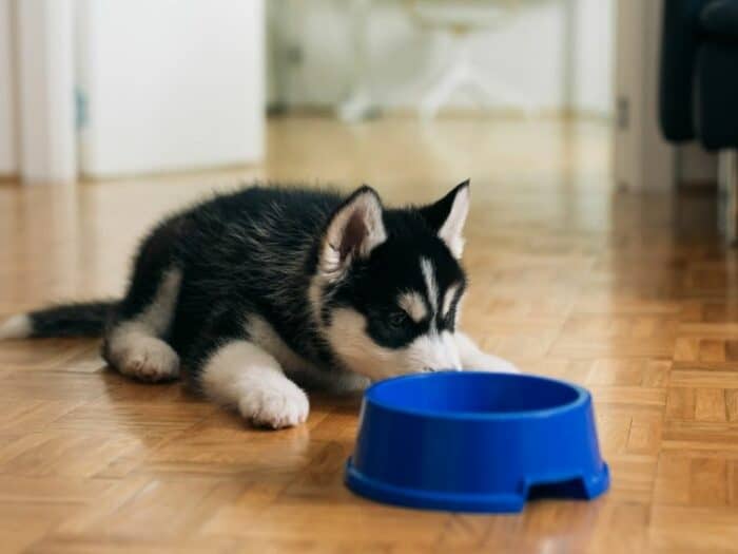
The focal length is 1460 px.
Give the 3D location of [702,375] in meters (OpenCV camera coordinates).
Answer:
(0.54, 0.16, 2.38)

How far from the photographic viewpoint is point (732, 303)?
3.07m

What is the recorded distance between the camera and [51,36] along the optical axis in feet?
18.8

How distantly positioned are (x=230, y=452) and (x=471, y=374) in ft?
1.08

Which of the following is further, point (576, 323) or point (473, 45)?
point (473, 45)

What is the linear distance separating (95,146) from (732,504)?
15.3 feet

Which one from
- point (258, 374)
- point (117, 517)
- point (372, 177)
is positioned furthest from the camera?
point (372, 177)

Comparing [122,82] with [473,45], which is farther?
[473,45]

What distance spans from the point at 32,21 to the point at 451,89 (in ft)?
16.0

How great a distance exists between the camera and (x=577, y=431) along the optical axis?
1.66m

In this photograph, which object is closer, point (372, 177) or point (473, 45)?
point (372, 177)

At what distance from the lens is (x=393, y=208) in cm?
221

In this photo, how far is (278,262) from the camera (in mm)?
2258

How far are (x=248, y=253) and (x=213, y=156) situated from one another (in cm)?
431

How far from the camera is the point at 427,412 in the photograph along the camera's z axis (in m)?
1.65

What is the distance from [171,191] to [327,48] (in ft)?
16.9

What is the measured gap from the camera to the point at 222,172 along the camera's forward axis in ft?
20.8

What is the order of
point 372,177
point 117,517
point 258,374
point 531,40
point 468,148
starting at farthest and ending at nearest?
1. point 531,40
2. point 468,148
3. point 372,177
4. point 258,374
5. point 117,517

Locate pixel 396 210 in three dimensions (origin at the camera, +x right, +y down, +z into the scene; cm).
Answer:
(4, -10, 216)

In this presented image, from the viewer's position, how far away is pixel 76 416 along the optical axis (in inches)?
83.2

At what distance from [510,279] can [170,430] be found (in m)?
1.56

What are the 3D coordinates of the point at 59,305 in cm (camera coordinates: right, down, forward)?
(-59, 5, 280)

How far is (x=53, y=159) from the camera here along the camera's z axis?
583cm
